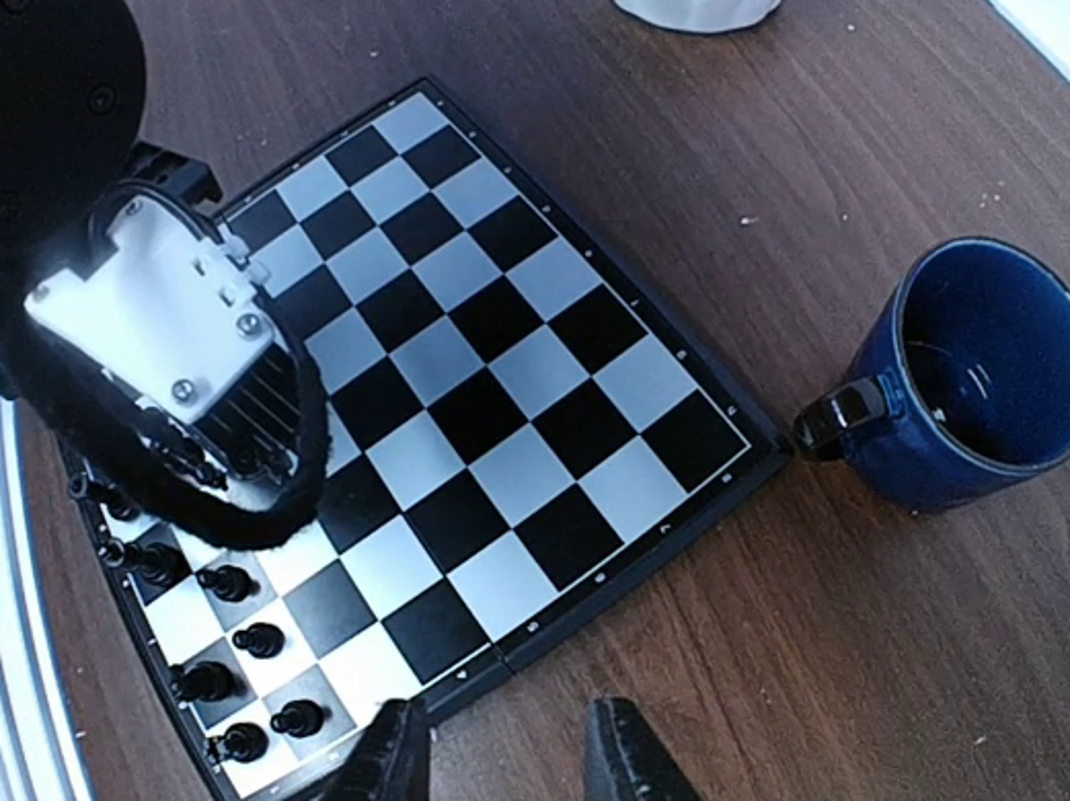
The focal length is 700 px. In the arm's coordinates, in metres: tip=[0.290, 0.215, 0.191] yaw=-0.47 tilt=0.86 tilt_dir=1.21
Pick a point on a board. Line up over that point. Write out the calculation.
Board: pixel (541, 436)
Where the gripper would land: (566, 690)
Offset right in the picture ≈ -0.006 m
Offset up in the picture ≈ 0.101 m
Picture right, in the arm's axes = (cos(yaw), sin(yaw)) = (cos(-0.47), sin(-0.47)) = (0.892, -0.453)
Picture up, in the arm's axes = (-sin(yaw), cos(yaw)) = (0.453, 0.892)
Move = offset right × picture right + offset up × picture up = -0.006 × (0.892, -0.453) + 0.101 × (0.453, 0.892) = (0.040, 0.093) m
New position = tip + move = (0.290, 0.215) + (0.040, 0.093) = (0.330, 0.308) m
Length of the move = √(0.040² + 0.093²) = 0.101 m
Lined up before moving (within 0.02 m)? 0.101 ≥ 0.02, so no
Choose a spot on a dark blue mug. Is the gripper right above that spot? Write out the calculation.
Dark blue mug: pixel (970, 391)
Where the gripper would land: (566, 690)
Offset right in the picture ≈ 0.189 m
Offset up in the picture ≈ 0.105 m
Picture right, in the arm's axes = (cos(yaw), sin(yaw)) = (cos(-0.47), sin(-0.47)) = (0.892, -0.453)
Picture up, in the arm's axes = (-sin(yaw), cos(yaw)) = (0.453, 0.892)
Move = offset right × picture right + offset up × picture up = 0.189 × (0.892, -0.453) + 0.105 × (0.453, 0.892) = (0.216, 0.008) m
New position = tip + move = (0.290, 0.215) + (0.216, 0.008) = (0.506, 0.223) m
Length of the move = √(0.216² + 0.008²) = 0.216 m
Lined up (within 0.02 m)? 0.216 ≥ 0.02, so no
